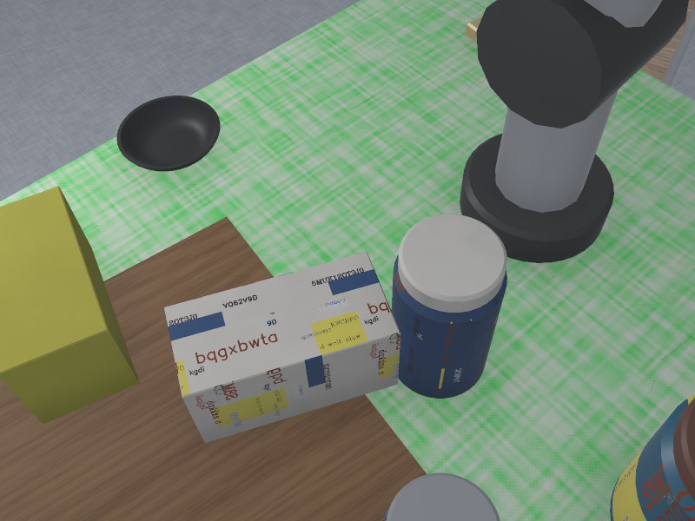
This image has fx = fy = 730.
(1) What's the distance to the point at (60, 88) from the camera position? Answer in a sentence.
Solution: Seen from the camera, the point at (60, 88) lies at a depth of 66.6 in.
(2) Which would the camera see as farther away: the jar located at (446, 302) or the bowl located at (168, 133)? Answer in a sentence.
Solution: Between the jar located at (446, 302) and the bowl located at (168, 133), the one lying at greater depth is the bowl.
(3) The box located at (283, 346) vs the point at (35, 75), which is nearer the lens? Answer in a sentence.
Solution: The box located at (283, 346) and the point at (35, 75) differ in depth, and the closer of them is the box located at (283, 346).
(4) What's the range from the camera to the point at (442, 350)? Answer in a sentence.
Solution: The point at (442, 350) has a depth from the camera of 16.9 in.
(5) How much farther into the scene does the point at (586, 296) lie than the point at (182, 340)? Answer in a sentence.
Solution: The point at (586, 296) is farther from the camera than the point at (182, 340) by 3.7 in.
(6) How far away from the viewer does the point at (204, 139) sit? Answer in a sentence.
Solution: Relative to the camera, the point at (204, 139) sits at a depth of 24.7 in.
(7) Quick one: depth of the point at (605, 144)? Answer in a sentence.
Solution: In this image, the depth of the point at (605, 144) is roughly 24.3 in.
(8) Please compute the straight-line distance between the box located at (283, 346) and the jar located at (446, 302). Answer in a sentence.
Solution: The vector from the box located at (283, 346) to the jar located at (446, 302) has a length of 4.1 in.
